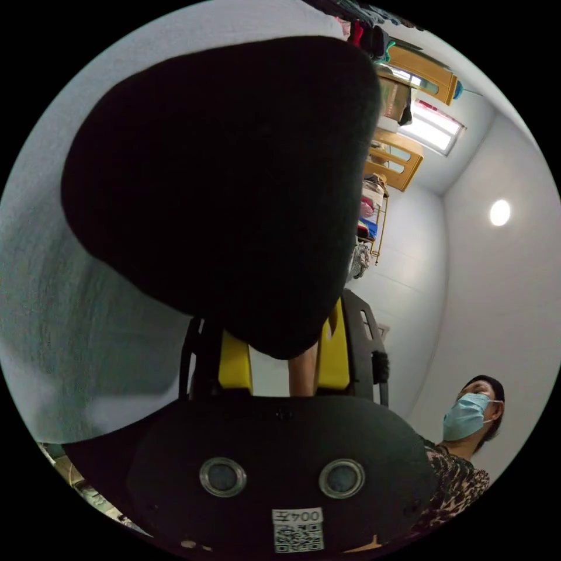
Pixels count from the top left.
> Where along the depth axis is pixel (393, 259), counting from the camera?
~207 cm
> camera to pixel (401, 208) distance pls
~212 cm
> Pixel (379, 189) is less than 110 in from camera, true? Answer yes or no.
Yes
